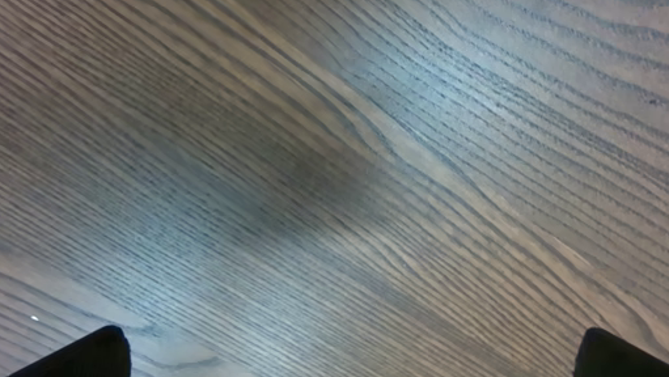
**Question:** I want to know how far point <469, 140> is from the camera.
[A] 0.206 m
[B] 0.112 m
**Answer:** [A] 0.206 m

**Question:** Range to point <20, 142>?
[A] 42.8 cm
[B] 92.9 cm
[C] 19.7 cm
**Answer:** [C] 19.7 cm

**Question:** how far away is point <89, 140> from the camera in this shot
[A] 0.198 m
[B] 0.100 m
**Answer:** [A] 0.198 m

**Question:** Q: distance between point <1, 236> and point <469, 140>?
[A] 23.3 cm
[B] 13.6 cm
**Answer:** [A] 23.3 cm

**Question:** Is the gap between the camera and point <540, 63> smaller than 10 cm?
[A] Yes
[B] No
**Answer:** [B] No

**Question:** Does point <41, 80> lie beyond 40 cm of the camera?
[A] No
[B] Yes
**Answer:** [A] No

